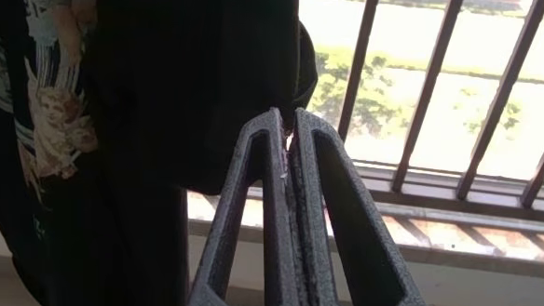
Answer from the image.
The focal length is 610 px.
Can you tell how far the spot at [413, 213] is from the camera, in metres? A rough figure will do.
1.21 metres
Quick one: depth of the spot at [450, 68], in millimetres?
1052 millimetres
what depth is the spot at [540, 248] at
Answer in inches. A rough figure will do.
47 inches
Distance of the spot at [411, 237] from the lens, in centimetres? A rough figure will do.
118 centimetres
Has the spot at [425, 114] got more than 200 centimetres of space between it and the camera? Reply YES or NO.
NO
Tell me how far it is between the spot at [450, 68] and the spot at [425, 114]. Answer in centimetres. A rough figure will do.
11 centimetres
